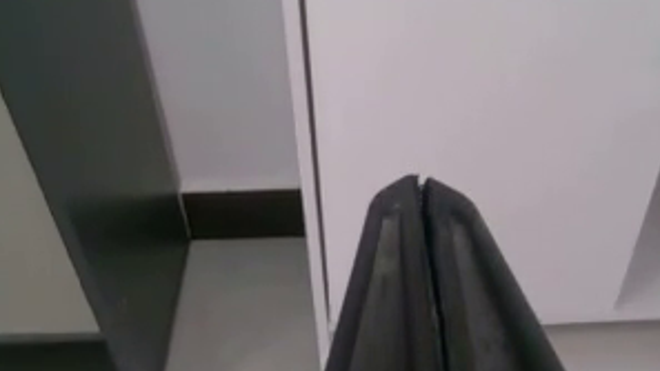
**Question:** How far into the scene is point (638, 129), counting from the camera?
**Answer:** ~20.2 inches

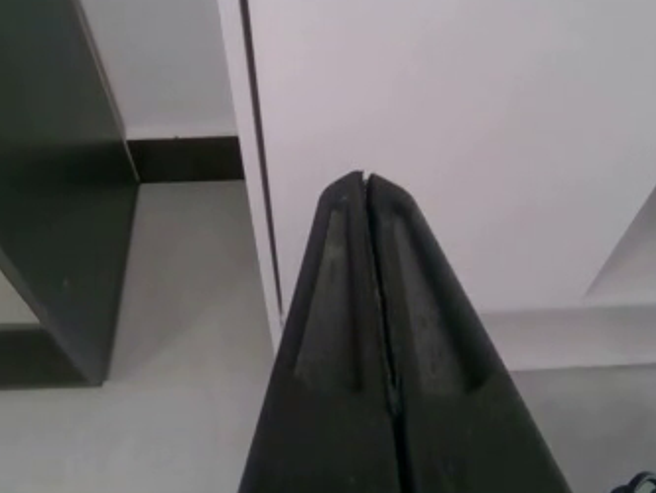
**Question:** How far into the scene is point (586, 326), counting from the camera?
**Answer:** ~25.5 inches

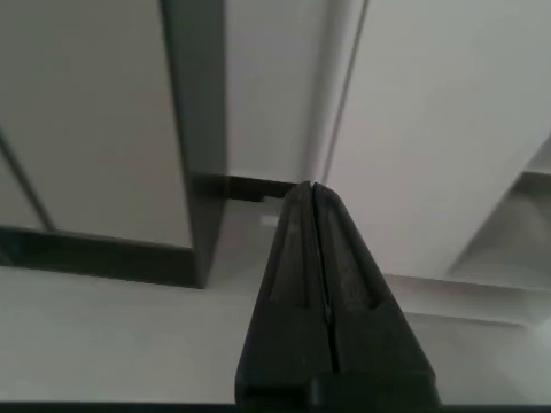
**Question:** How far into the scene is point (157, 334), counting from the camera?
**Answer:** ~28.3 inches

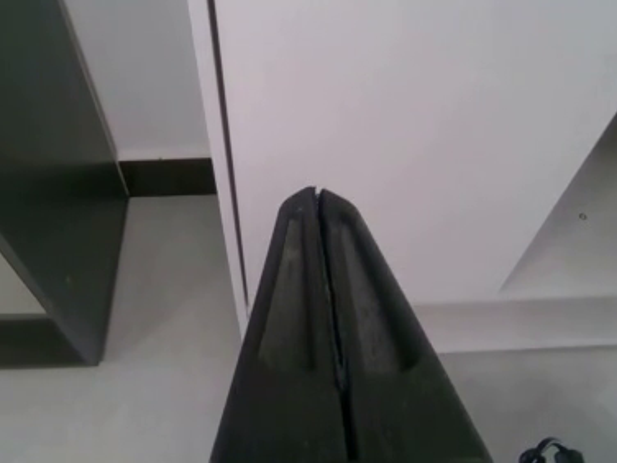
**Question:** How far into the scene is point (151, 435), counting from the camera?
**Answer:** ~23.9 inches

